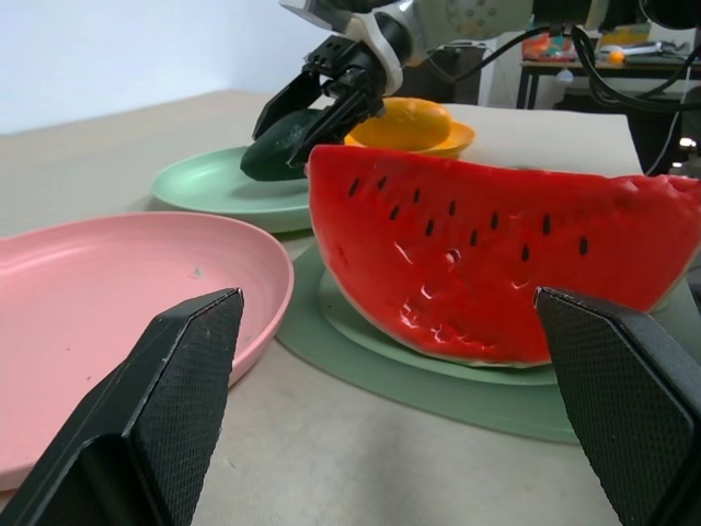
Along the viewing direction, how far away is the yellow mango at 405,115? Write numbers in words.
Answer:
Forty-one centimetres.
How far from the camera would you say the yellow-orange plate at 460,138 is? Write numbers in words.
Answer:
Forty-four centimetres.
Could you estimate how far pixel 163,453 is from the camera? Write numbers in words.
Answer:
Six centimetres.
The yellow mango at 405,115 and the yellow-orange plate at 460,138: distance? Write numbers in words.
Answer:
Seven centimetres.
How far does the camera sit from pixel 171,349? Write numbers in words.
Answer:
Seven centimetres.
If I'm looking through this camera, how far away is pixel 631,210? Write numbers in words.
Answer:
Fourteen centimetres.
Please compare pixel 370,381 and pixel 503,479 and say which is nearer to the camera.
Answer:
Pixel 503,479.
